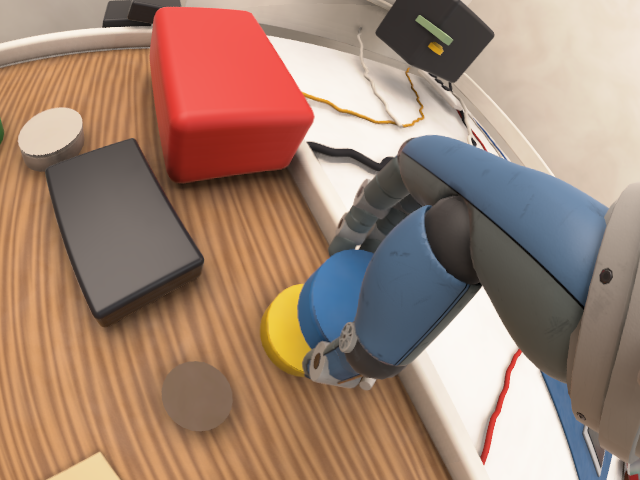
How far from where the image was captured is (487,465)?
361 millimetres

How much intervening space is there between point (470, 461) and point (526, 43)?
92.61 inches

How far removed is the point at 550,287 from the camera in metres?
0.062

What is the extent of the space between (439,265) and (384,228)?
0.181m

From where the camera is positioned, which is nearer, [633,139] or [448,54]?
[448,54]

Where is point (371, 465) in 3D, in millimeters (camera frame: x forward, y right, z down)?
(301, 65, 283)

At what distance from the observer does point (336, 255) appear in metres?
0.267

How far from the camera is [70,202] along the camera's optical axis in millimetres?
260

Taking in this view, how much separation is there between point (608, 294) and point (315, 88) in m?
0.801

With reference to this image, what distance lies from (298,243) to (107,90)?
467mm

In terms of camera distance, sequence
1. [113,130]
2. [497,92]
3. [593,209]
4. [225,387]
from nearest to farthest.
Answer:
[593,209]
[225,387]
[113,130]
[497,92]

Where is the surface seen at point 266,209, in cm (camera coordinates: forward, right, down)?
(44.2, -8.0, -4.5)

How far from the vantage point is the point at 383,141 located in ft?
2.378

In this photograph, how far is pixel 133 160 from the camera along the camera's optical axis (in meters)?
0.328

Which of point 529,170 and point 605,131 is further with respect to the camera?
point 605,131

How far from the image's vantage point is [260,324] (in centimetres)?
34.6

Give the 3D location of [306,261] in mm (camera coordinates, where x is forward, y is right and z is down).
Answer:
(425, -19, 30)

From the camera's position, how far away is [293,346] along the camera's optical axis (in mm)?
315

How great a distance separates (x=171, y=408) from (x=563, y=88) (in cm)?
234.9

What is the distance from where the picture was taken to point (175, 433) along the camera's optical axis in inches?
9.35

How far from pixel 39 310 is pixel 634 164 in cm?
244.2

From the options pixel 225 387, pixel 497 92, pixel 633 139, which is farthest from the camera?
pixel 497 92
